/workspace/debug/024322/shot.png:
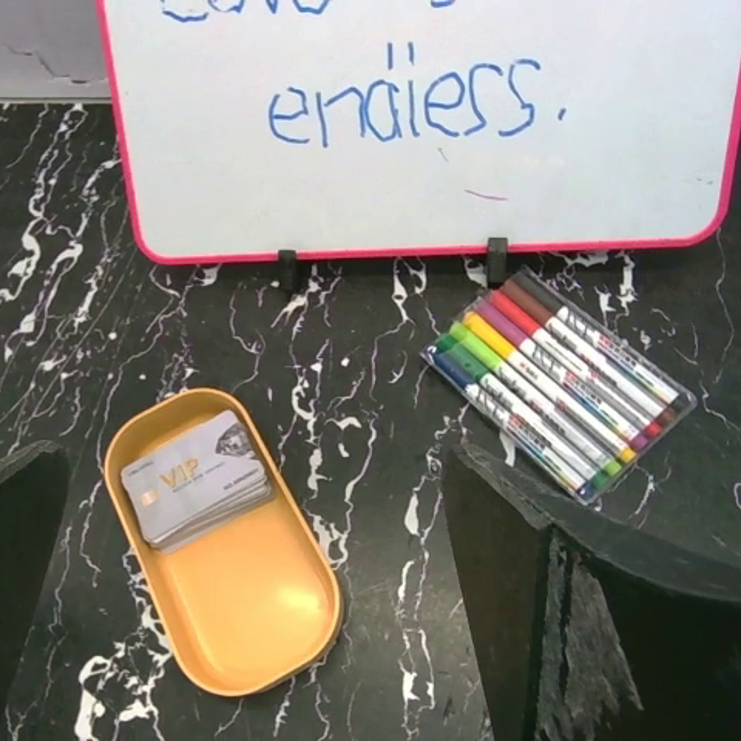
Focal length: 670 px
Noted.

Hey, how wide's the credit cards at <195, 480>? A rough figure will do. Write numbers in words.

nine centimetres

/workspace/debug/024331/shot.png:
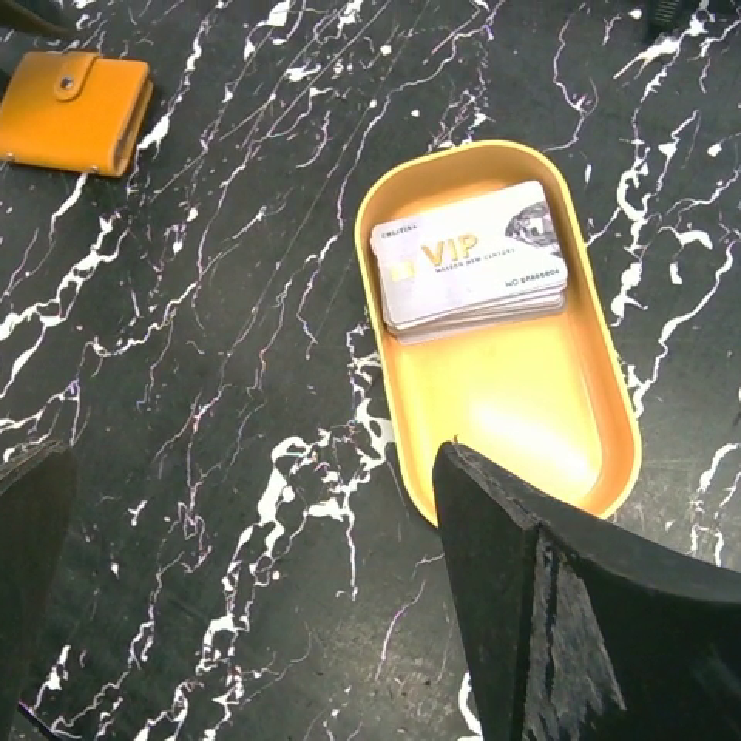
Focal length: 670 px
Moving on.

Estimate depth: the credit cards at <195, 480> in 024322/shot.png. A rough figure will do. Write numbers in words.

forty-four centimetres

